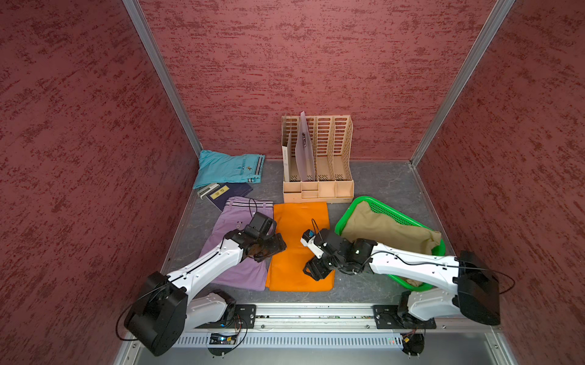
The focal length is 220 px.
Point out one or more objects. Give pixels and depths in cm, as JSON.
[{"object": "dark blue book", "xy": [219, 198], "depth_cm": 105.0}, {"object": "cardboard sheet in organizer", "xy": [286, 150], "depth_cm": 86.4}, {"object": "lilac paper folder", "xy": [305, 162], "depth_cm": 120.1}, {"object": "folded teal shirt", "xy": [214, 168], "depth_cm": 115.5}]
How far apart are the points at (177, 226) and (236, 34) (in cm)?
84.2
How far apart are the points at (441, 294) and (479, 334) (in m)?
0.44
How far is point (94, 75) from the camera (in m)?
0.60
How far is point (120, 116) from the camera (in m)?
0.69
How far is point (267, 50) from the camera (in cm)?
81.9
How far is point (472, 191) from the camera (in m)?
0.87
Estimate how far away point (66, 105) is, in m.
0.53
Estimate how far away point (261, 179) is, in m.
1.14
